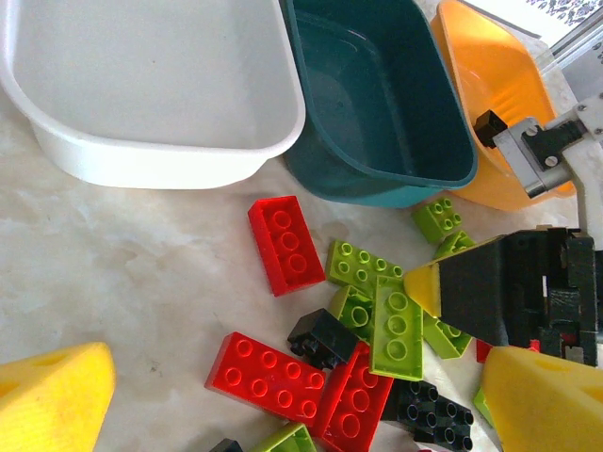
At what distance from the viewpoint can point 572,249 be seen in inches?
6.48

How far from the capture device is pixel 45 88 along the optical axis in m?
0.234

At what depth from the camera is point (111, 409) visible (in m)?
0.187

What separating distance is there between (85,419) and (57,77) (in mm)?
240

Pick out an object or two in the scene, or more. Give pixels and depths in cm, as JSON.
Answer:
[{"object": "white tub", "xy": [141, 151], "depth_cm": 18.1}]

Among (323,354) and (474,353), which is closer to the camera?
(323,354)

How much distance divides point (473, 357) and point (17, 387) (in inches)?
12.72

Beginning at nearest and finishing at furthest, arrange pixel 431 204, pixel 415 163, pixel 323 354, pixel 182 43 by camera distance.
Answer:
pixel 323 354, pixel 182 43, pixel 431 204, pixel 415 163

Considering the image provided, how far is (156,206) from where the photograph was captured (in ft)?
0.790

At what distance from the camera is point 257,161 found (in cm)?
22.6

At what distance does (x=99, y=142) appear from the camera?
0.563 feet

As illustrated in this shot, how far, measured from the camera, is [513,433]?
83 millimetres

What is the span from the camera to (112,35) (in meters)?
0.274

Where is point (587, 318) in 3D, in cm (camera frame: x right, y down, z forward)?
(13.0, 4.0, 16.2)

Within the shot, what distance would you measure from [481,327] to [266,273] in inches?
5.33

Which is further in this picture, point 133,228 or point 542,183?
point 133,228

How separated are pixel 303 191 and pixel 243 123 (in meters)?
0.072

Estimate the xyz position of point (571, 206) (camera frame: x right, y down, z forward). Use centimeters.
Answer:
(37.2, -3.0, 49.3)
